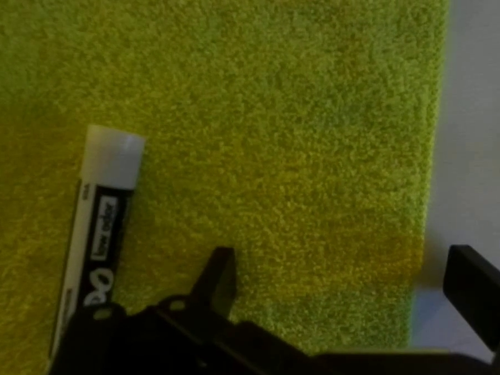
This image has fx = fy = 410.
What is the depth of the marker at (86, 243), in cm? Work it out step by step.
Actual size ≈ 1.6 cm
Edges: (69, 241), (119, 249)
Size in the image = √((119 - 69)² + (249 - 241)²) = 51 px
Distance = focal length · actual size / size in the image = 410 · 1.6 / 51 = 12.9 cm
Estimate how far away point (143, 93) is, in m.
0.14
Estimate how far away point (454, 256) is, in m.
0.15
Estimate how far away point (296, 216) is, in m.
0.15
